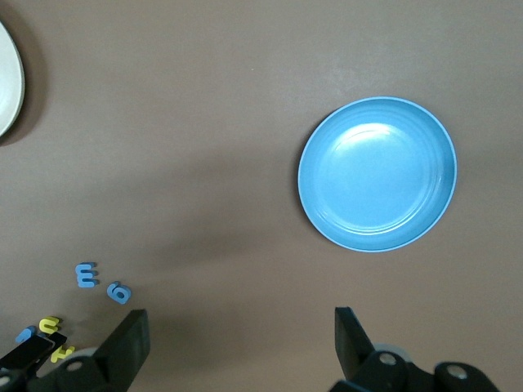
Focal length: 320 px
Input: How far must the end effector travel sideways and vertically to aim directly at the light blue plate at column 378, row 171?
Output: Right 165 mm; up 65 mm
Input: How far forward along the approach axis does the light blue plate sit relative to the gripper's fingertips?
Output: Approx. 258 mm
